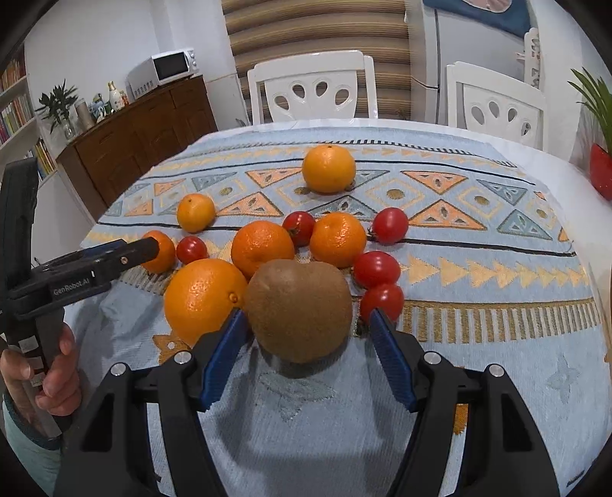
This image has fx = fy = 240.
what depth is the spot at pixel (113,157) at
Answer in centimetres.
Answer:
85.2
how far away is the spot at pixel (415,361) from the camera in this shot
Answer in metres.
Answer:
0.073
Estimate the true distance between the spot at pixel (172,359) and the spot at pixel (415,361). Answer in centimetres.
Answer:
8.9
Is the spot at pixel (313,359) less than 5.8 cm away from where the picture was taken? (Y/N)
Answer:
N
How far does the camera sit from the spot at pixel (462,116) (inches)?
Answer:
17.4
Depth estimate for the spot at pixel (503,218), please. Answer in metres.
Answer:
0.181
